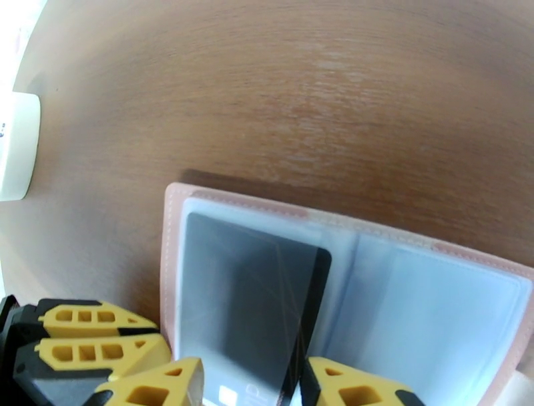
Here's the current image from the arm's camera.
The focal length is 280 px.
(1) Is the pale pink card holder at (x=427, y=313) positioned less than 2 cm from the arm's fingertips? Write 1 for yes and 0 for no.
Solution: 0
